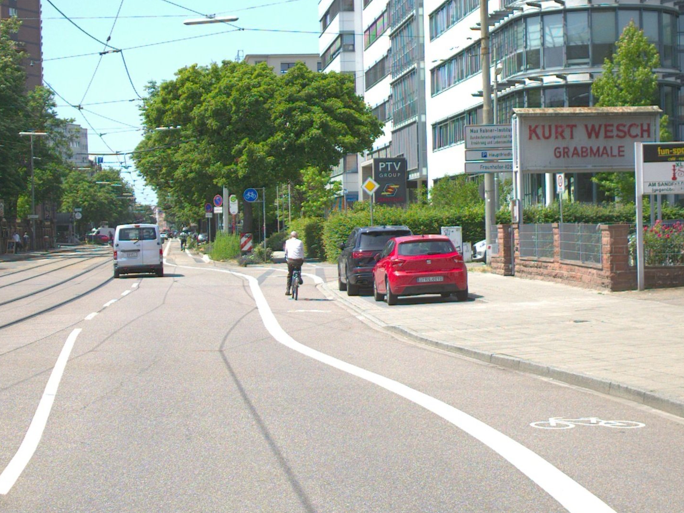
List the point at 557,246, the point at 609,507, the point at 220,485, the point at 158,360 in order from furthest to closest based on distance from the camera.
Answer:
the point at 557,246
the point at 158,360
the point at 220,485
the point at 609,507

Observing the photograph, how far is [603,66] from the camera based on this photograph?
2641 inches

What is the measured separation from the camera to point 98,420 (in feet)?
42.3

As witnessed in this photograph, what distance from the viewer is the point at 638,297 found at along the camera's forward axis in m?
28.1

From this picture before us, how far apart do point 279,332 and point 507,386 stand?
27.2 feet

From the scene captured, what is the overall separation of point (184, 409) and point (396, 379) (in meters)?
3.22

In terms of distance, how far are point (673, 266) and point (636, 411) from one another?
62.8 feet

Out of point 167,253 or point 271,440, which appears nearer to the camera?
point 271,440

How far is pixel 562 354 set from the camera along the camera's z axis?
18.5 meters

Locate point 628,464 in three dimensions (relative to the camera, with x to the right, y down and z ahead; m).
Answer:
(1.82, 1.31, 10.42)

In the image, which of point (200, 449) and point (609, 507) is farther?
point (200, 449)

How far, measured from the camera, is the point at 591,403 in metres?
14.2

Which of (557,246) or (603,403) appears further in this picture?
(557,246)

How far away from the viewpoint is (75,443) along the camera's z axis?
37.3 ft

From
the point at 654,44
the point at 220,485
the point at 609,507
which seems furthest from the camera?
the point at 654,44

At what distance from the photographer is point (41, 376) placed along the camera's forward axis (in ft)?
54.7

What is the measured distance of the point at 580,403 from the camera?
14.2 meters

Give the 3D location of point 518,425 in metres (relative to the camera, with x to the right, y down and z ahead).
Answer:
(1.36, 1.29, 12.63)

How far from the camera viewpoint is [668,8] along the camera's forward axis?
67.7 m

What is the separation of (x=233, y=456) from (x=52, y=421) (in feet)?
8.34

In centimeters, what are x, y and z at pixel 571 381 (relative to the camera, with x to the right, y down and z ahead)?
(233, 126, 1658)

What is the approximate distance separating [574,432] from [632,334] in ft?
28.5

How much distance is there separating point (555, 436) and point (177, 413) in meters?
3.25
